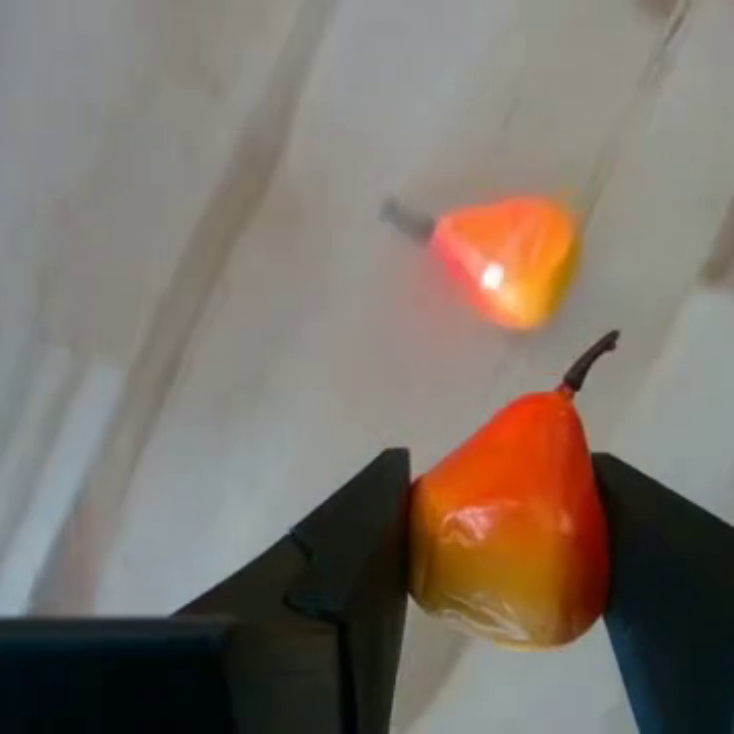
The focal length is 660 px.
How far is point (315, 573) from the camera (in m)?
0.07
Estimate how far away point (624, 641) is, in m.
0.08
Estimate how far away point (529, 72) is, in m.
0.17
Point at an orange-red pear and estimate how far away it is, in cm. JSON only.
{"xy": [512, 549], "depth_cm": 8.4}
